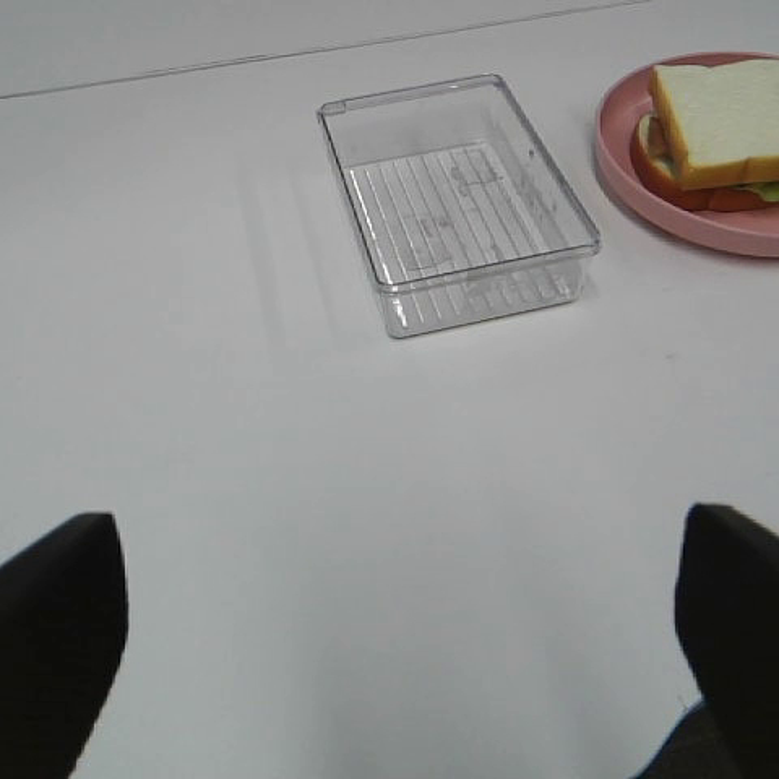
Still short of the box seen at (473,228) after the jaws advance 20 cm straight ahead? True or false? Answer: True
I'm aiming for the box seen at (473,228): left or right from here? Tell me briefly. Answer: Right, as far as I can tell.
